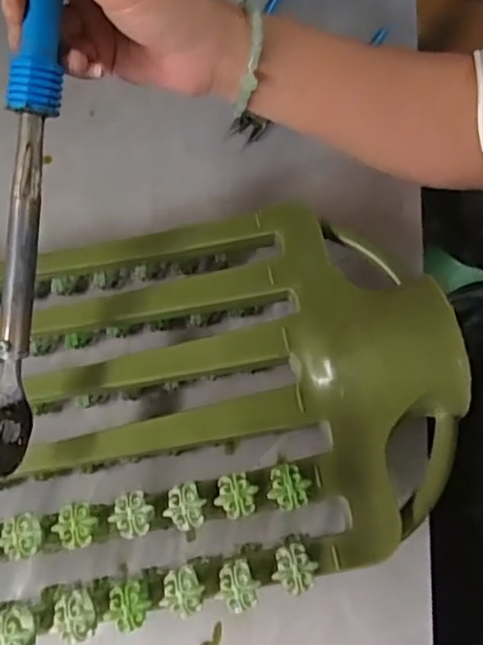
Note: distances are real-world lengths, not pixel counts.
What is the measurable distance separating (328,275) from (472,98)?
0.481 ft

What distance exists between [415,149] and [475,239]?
19.48 inches

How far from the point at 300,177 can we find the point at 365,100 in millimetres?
94

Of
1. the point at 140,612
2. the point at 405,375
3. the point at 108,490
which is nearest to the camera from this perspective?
the point at 140,612

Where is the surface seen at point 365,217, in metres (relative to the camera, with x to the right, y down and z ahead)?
(0.088, -0.076, 0.429)

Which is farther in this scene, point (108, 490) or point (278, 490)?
point (108, 490)

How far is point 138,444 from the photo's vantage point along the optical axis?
341 millimetres

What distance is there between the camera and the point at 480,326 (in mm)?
499

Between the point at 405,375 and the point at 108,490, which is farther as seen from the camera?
the point at 108,490

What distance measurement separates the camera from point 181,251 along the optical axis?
1.218 ft

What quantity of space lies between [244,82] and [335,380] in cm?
17.1

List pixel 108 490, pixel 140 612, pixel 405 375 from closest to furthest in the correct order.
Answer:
pixel 140 612, pixel 405 375, pixel 108 490

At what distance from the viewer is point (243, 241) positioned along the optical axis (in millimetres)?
372

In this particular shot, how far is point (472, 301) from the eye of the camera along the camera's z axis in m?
0.51

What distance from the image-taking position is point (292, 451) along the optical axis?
0.38 metres

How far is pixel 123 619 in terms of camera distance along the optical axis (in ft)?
0.94

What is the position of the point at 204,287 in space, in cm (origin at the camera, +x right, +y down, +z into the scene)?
(-2.1, -2.2, 35.9)

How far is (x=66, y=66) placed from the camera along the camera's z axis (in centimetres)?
28.8

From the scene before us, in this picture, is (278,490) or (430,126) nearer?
(278,490)

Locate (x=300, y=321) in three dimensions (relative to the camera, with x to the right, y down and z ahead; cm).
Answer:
(3.3, -0.2, 35.1)

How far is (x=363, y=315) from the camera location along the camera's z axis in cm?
34.0

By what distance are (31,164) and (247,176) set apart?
0.615 feet

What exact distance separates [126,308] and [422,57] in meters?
0.24
